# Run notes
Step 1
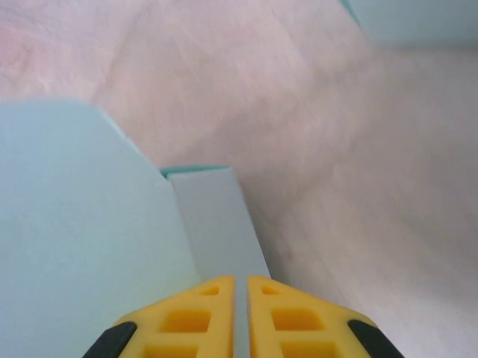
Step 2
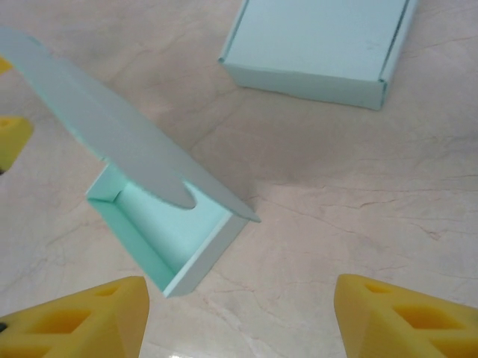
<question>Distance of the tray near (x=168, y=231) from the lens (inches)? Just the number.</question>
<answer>12.2</answer>
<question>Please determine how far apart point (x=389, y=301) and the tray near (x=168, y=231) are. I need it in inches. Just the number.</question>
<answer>10.3</answer>
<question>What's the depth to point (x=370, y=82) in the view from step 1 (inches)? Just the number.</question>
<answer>4.6</answer>
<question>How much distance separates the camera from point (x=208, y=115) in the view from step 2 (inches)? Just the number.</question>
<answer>12.8</answer>
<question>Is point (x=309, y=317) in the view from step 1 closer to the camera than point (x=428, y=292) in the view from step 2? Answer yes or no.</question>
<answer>yes</answer>
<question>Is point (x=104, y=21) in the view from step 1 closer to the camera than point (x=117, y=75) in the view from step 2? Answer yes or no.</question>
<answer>yes</answer>
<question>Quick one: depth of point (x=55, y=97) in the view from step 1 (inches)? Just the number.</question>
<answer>11.1</answer>
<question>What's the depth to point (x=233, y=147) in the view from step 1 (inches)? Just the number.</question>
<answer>6.1</answer>
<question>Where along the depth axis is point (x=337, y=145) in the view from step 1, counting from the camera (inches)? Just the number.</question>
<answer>4.9</answer>
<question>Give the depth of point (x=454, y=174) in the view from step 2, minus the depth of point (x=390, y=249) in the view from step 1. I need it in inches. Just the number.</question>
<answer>4.4</answer>
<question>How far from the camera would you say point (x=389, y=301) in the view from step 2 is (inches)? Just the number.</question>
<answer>2.8</answer>
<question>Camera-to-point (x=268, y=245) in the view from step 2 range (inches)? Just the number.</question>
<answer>10.5</answer>
